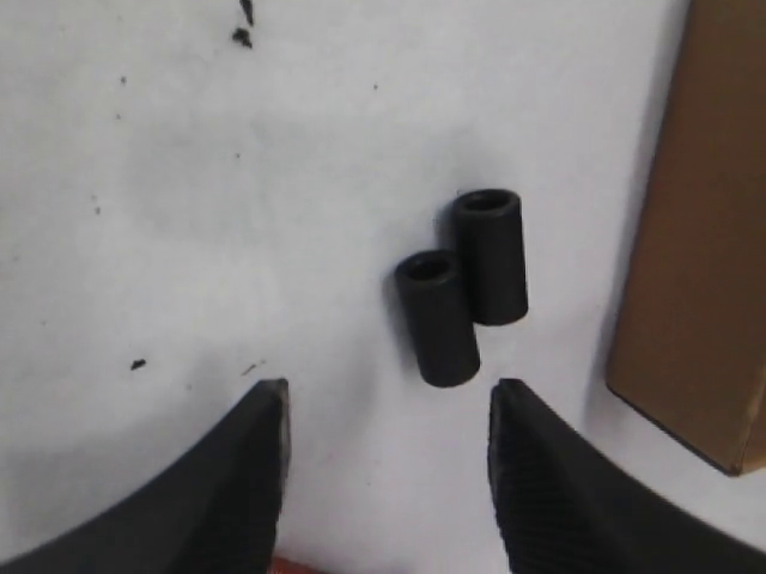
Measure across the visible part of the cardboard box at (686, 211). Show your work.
Real size ≈ 12.5 cm
Edges: (686, 30), (686, 444)
Size in pixels = 444 − 30 = 414 px
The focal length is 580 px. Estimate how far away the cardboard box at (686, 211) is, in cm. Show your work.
Distance = focal length × real size ÷ size in pixels = 580 × 12.5 ÷ 414 = 17.5 cm
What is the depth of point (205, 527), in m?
0.072
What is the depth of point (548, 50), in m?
0.156
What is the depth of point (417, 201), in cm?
15.6
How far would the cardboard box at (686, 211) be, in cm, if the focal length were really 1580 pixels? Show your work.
Distance = focal length × real size ÷ size in pixels = 1580 × 12.5 ÷ 414 = 47.7 cm
